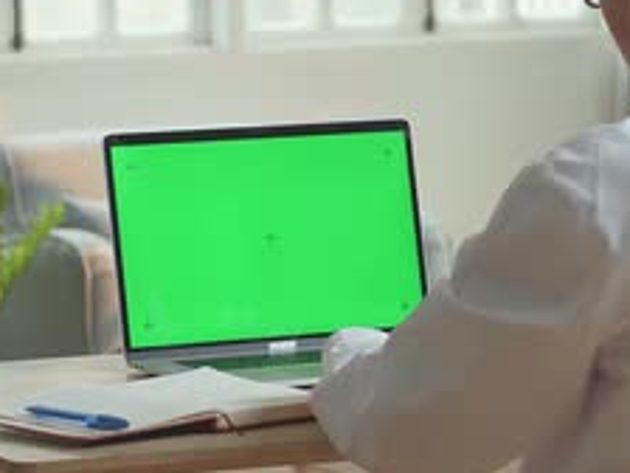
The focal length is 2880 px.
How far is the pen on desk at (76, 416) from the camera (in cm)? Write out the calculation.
Endpoints: (25, 410), (128, 426)
Real size ≈ 10.4 cm
Size in the image = √((128 - 25)² + (426 - 410)²) = 104 px
Distance from the camera = focal length · real size / size in the image = 2880 · 10.4 / 104 = 288.0 cm
